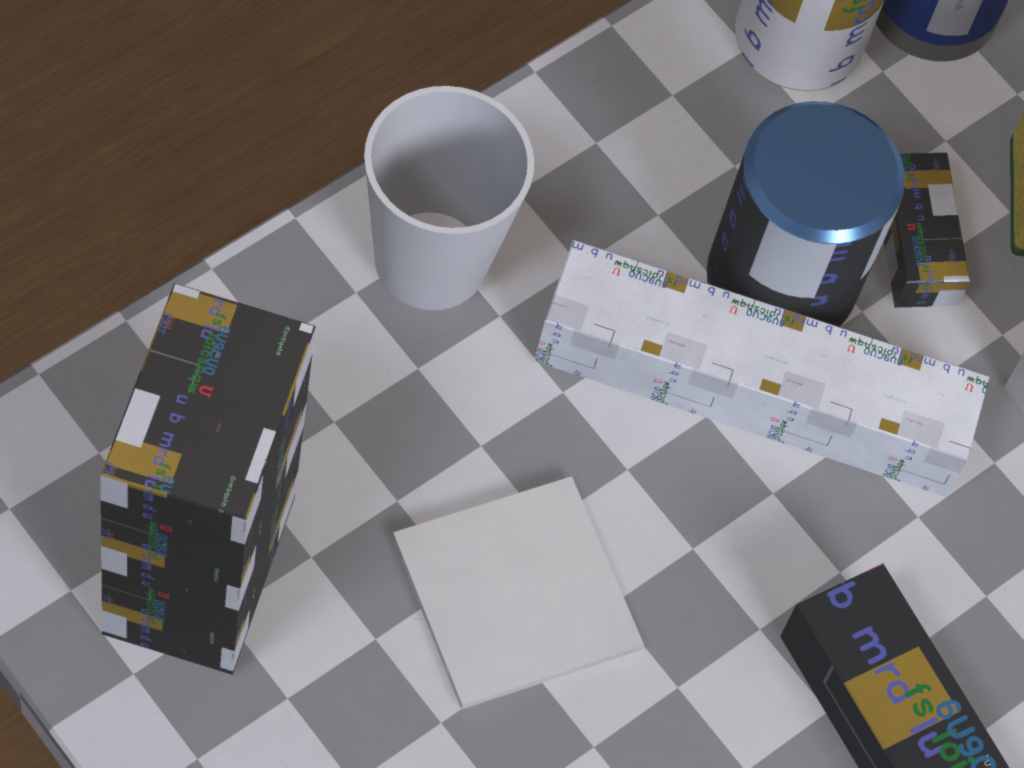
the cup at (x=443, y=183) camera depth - 1.50 metres
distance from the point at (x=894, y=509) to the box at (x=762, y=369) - 0.09 metres
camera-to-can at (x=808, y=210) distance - 1.42 metres
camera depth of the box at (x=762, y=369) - 1.46 metres
